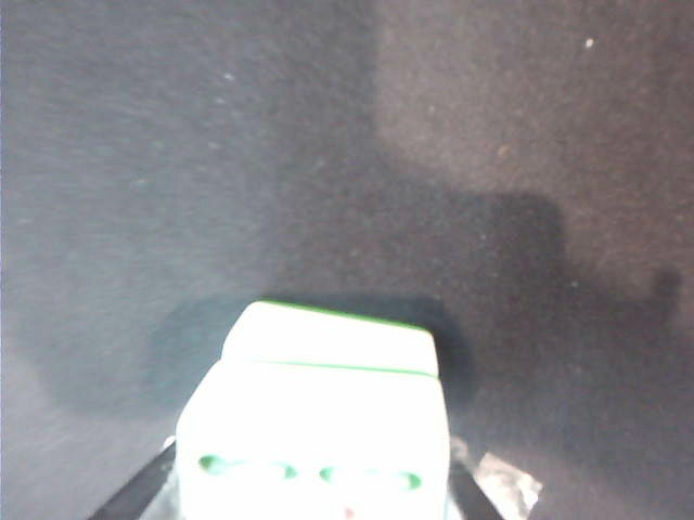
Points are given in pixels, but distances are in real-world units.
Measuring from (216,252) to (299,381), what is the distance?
42 millimetres

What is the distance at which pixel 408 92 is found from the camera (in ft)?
0.331

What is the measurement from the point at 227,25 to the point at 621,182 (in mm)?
87

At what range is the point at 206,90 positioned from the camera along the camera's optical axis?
0.103 m

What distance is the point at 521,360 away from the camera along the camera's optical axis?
0.120 m

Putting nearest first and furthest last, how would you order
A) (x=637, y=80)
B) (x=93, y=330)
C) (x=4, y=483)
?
(x=637, y=80)
(x=93, y=330)
(x=4, y=483)

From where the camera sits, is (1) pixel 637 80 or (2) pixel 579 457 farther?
(2) pixel 579 457

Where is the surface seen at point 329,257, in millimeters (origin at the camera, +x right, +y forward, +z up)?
(-6, 114, 1)

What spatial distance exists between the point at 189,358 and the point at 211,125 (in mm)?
59

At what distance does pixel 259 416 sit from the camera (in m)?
0.082

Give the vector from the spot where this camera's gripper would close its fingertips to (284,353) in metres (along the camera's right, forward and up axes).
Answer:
(-0.005, 0.002, 0.020)

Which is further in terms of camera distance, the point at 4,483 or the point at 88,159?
the point at 4,483

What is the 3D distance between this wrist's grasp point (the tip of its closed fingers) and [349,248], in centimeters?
4.5

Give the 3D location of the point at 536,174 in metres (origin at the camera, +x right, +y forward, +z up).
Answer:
(0.038, 0.105, 0.018)

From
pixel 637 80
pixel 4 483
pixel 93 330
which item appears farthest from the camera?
pixel 4 483

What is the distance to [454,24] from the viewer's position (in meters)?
0.096

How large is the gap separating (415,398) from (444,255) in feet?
0.119

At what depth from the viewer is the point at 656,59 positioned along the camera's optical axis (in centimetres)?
9.6

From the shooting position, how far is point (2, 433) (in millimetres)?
139

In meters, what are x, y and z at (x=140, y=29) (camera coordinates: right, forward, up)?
(-0.044, 0.100, 0.047)

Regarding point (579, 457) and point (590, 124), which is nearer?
point (590, 124)

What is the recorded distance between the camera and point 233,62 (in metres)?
0.101

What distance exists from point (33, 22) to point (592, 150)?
4.66 inches

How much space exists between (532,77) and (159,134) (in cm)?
7.9

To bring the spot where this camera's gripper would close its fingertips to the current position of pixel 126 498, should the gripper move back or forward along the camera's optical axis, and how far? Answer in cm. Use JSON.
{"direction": "back", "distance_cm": 1.7}

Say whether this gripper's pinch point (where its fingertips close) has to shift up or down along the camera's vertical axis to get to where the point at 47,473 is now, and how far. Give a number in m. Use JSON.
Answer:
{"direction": "down", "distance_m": 0.024}

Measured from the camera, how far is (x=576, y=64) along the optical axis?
3.83 inches
